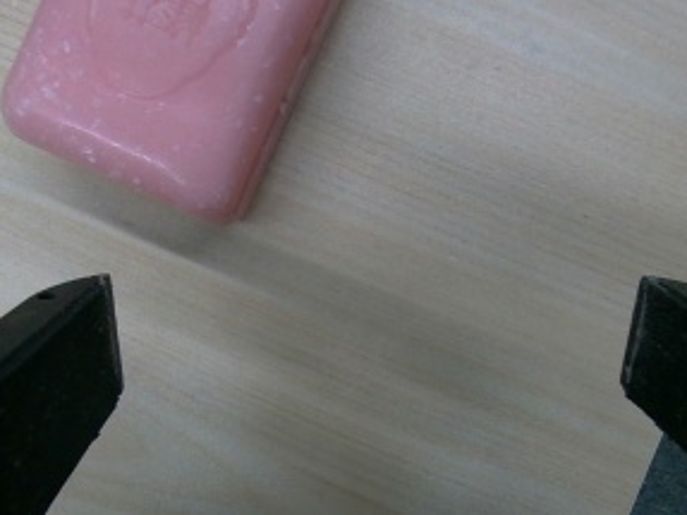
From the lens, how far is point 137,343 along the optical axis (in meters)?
0.132

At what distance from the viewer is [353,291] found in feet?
0.439

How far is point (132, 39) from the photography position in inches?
4.02

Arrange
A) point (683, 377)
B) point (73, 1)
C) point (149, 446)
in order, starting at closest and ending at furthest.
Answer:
point (683, 377) < point (73, 1) < point (149, 446)

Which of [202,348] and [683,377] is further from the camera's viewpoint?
[202,348]

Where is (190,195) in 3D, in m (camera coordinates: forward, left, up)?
(0.105, 0.031, 0.013)

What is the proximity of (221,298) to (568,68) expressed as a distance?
107mm

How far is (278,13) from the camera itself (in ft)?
0.340

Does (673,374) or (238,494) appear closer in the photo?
(673,374)

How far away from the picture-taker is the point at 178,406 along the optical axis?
13.3 cm

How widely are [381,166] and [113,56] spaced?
0.217 ft

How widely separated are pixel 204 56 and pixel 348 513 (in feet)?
0.378

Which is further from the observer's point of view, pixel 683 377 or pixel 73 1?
pixel 73 1

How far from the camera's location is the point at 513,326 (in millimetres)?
135

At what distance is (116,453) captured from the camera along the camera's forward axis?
132 millimetres

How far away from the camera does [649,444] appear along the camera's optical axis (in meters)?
0.137

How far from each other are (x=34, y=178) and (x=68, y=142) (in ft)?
0.118

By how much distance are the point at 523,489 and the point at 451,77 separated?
10.8 centimetres

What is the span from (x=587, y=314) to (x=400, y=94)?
0.074m

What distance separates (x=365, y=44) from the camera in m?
0.133

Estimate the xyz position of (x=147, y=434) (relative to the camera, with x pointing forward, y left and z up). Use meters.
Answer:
(0.133, 0.051, -0.046)

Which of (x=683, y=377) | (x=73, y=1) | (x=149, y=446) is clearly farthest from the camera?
(x=149, y=446)

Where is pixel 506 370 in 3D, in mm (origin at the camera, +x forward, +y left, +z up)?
(136, -42, -29)
